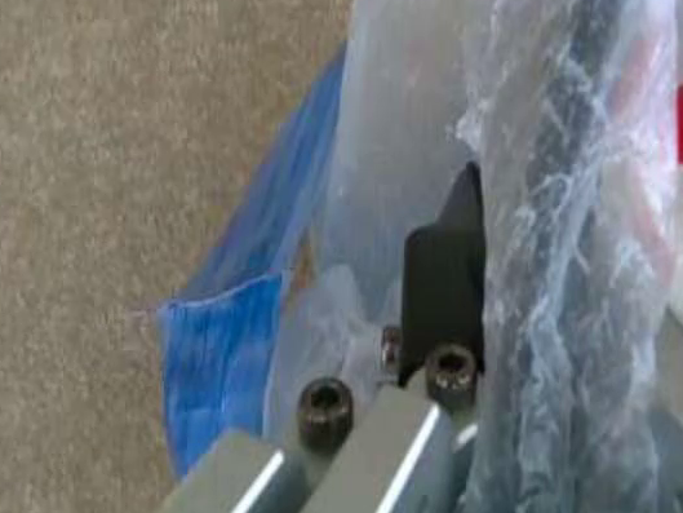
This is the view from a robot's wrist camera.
distance from the spot at pixel (32,427) to the spot at pixel (87,194) (mm): 97
camera-to-spot at pixel (88,401) distance (mm): 368
depth reading for the spot at pixel (40,459) (mm): 364
depth to the spot at pixel (282,45) (mm): 388
estimated depth of the spot at pixel (122,376) (mm): 371
measured depth of the spot at pixel (32,427) (mm): 364
